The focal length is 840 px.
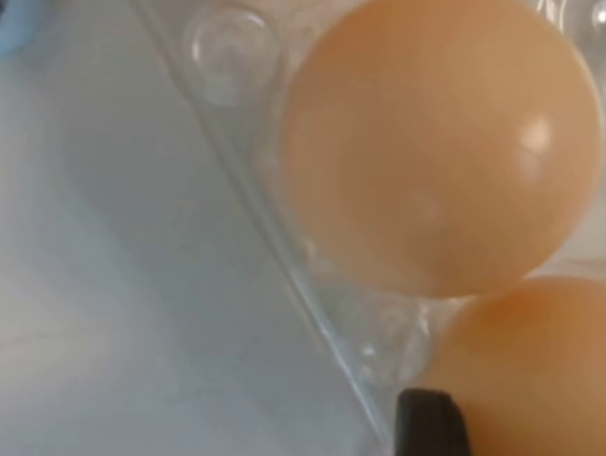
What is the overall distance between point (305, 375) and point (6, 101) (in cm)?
6.6

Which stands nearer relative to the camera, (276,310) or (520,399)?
(520,399)

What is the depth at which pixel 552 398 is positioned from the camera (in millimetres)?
99

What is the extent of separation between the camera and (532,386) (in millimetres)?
100

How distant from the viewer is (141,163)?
0.451 feet

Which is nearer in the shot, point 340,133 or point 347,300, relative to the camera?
point 340,133

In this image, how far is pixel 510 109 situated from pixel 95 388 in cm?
8.4

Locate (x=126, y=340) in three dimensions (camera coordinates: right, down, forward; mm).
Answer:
(-29, 19, 140)

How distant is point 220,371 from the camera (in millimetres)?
143

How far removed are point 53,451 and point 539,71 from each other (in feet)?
0.318

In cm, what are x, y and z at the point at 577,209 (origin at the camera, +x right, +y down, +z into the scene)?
(3.2, -0.2, 9.8)

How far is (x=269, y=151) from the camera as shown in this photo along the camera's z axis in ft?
0.461

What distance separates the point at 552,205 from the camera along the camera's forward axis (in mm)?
95

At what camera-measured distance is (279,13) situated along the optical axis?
138 millimetres

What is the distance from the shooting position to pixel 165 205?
0.139 meters

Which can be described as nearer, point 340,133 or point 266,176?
point 340,133

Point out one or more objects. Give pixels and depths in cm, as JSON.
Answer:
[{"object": "egg", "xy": [592, 420], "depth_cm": 9.7}]

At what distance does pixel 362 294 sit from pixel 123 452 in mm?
49
